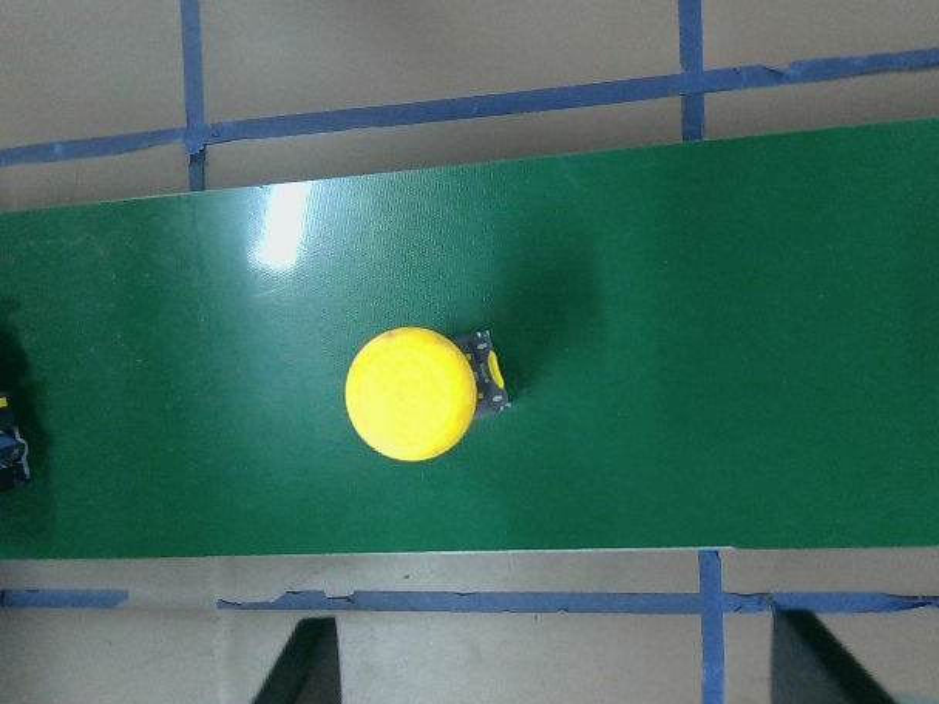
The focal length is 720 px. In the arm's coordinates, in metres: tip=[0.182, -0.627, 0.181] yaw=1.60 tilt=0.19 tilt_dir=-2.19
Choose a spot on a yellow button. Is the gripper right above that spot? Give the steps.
Yellow button: at (410, 379)
Going straight down, the gripper lands at: (576, 523)
Gap right in the image ≈ -0.044 m
Gap up in the image ≈ 0.056 m
Image right, in the arm's axes = (cos(yaw), sin(yaw)) = (cos(1.60), sin(1.60)) = (-0.029, 1.000)
Image up, in the arm's axes = (-sin(yaw), cos(yaw)) = (-1.000, -0.029)
Move = gap right * image right + gap up * image up = -0.044 * (-0.029, 1.000) + 0.056 * (-1.000, -0.029) = (-0.055, -0.046) m
New position = tip + move = (0.182, -0.627) + (-0.055, -0.046) = (0.127, -0.673) m
Length of the move = sqrt((-0.055)^2 + (-0.046)^2) = 0.072 m
Lined up (within 0.02 m)? 0.072 >= 0.02, so no
